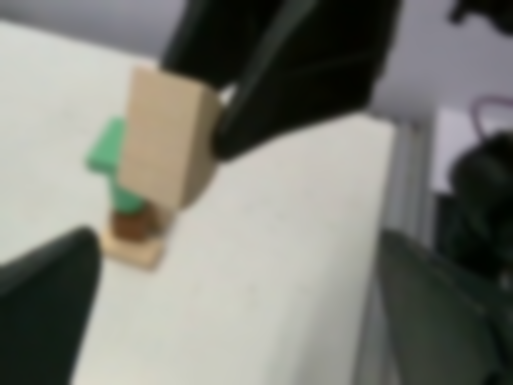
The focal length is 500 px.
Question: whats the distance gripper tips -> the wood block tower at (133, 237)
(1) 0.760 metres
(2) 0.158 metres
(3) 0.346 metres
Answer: (3)

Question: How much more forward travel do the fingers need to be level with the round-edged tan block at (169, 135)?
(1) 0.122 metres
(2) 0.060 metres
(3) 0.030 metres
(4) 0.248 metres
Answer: (3)

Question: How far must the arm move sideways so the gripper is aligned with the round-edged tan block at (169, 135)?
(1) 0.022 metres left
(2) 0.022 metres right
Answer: (1)

